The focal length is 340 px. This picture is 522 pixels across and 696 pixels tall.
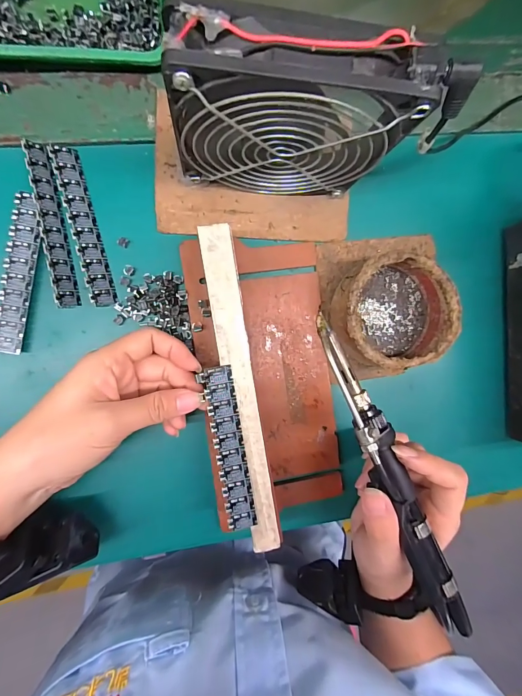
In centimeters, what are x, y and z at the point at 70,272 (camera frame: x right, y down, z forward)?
(-13.5, -5.3, 24.2)

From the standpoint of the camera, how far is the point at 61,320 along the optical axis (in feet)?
0.803

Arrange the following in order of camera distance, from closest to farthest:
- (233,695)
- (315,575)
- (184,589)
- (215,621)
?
1. (233,695)
2. (215,621)
3. (184,589)
4. (315,575)

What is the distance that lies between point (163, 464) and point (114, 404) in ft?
0.329

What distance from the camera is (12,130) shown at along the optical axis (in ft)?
0.764

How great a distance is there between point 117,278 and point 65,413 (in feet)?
0.342

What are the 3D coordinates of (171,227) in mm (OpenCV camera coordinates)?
(-66, -89, 251)

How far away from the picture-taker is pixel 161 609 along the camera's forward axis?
23.0cm

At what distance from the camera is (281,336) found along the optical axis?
26.1 cm

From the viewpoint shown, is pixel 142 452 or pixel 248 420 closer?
pixel 248 420

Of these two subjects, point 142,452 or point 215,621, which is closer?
point 215,621

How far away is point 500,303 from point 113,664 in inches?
14.96

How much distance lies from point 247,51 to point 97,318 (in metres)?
0.186

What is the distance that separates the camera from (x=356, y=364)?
0.276m

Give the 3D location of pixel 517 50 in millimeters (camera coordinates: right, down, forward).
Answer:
(216, -251, 288)

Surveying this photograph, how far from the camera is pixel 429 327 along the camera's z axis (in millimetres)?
273

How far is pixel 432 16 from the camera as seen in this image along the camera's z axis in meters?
0.208

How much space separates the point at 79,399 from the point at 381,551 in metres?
0.197

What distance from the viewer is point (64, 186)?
23.2cm

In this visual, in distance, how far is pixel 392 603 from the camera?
0.260m

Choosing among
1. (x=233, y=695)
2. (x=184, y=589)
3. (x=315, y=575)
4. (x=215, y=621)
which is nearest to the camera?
(x=233, y=695)

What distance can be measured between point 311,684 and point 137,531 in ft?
0.496

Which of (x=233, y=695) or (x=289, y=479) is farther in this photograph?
(x=289, y=479)
